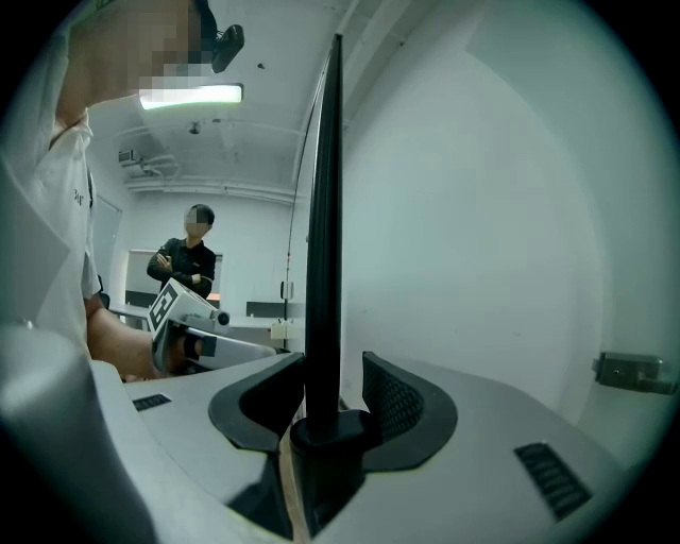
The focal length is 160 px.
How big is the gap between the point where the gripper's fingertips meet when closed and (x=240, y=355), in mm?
84

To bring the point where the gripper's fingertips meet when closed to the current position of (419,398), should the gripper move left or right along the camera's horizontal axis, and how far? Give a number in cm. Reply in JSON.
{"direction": "right", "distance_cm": 4.6}

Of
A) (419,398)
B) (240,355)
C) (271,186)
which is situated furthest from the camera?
(271,186)

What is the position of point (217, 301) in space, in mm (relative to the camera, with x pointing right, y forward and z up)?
(-1956, 2242, -481)

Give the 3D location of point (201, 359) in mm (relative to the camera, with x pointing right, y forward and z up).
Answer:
(-131, 115, -85)

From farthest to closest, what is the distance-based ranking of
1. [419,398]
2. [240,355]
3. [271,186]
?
[271,186]
[240,355]
[419,398]

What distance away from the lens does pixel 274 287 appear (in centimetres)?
262.0

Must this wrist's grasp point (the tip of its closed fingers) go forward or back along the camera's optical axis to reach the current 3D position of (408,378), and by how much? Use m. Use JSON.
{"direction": "back", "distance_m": 0.043}

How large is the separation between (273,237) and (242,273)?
828 mm

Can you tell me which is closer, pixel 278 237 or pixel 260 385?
pixel 260 385

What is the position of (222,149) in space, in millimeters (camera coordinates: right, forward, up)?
(-2165, 2192, 2333)

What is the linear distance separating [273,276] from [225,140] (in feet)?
8.401

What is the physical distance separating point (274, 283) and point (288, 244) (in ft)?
2.388

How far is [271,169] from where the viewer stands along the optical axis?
268.2 centimetres

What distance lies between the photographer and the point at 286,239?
2798 millimetres

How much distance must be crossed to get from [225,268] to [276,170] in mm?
2074

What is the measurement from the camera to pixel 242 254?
2.494 meters

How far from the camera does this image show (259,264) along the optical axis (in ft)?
8.471

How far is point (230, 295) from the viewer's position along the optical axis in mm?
2325

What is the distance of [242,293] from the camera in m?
2.409

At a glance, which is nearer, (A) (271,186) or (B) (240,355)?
(B) (240,355)

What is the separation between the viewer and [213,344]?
122 millimetres

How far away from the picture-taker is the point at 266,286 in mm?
2570

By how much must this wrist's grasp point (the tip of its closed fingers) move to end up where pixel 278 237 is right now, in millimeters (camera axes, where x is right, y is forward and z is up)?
(-1036, 2650, 676)

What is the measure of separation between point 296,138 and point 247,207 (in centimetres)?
151.9

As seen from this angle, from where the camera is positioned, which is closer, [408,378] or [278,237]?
[408,378]

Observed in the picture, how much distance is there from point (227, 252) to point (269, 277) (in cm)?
85.0
